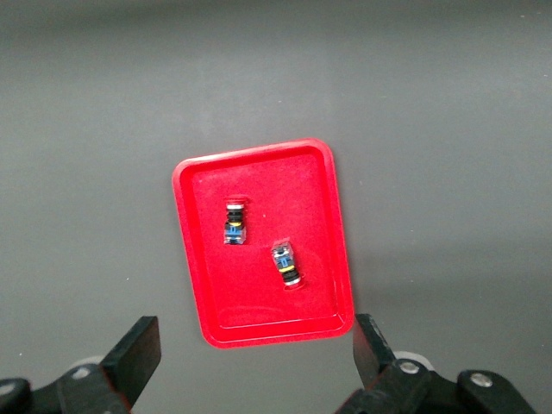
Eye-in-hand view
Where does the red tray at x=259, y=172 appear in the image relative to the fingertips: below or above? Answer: The red tray at x=259, y=172 appears above the fingertips in the image.
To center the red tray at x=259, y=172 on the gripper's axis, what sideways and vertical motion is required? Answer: Move 2.3 centimeters left and 9.0 centimeters up.
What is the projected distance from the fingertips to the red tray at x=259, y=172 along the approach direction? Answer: Still 41.0 centimeters.
